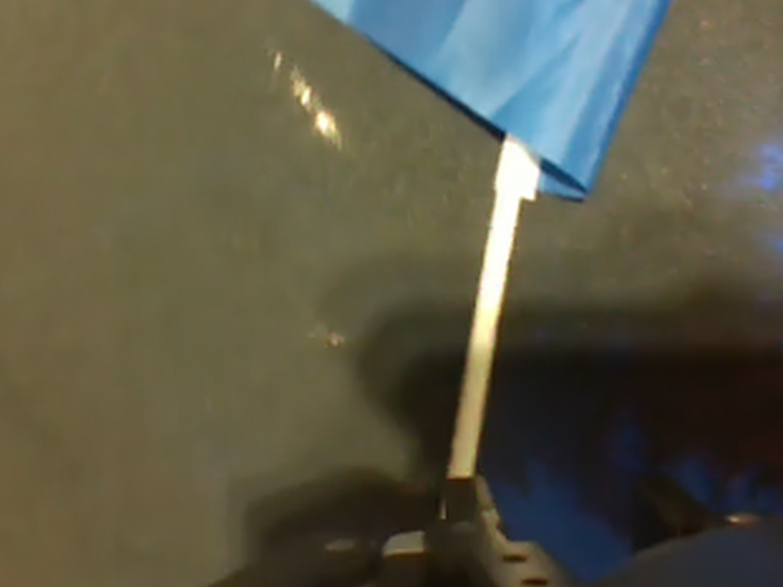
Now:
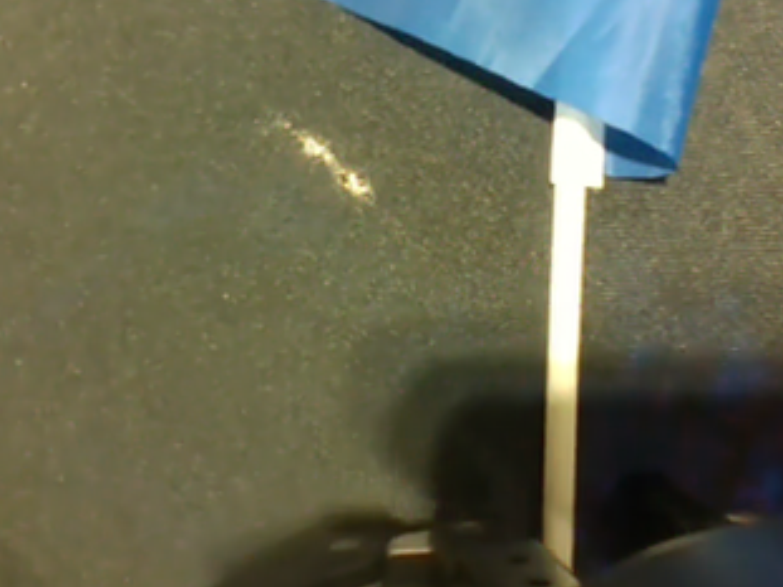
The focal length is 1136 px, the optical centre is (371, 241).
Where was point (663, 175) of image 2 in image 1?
[581, 197]
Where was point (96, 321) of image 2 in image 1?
[134, 241]
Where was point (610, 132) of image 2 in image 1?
[544, 161]
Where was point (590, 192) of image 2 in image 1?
[524, 202]
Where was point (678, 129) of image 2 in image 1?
[594, 169]
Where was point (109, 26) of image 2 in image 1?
[174, 15]
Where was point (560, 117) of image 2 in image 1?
[508, 141]
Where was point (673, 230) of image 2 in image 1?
[581, 238]
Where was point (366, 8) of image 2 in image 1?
[375, 32]
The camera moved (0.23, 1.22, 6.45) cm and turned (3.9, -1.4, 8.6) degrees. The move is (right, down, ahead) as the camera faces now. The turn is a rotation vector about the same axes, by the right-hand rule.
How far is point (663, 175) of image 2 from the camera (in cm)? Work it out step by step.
Match in image 1: (581, 197)
Lens distortion: small
Corrected for the turn = (581, 197) rotated by (-3.9, 1.4, -8.6) degrees = (606, 241)
Parallax in y = 241 - 175 = 66 px
Pixels from centre = 241 - 241 = 0 px
Depth = (focal length * move down - pixels from centre * move ahead) / parallax = (1136 * 1.22 - 0 * 6.45) / 66 = (1385.92 - 0) / 66 = 1385.92 / 66 = 21.0 cm
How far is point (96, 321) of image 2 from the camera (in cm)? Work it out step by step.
Match in image 1: (134, 241)
Lens distortion: small
Corrected for the turn = (134, 241) rotated by (-3.9, 1.4, -8.6) degrees = (170, 351)
Parallax in x = 170 - 96 = 74 px
Pixels from centre = 170 - 371 = -201 px
Depth = (focal length * move right - pixels from centre * move ahead) / parallax = (1136 * 0.23 - (-201) * 6.45) / 74 = (261.28 - (-1296.45)) / 74 = 1557.73 / 74 = 21.1 cm
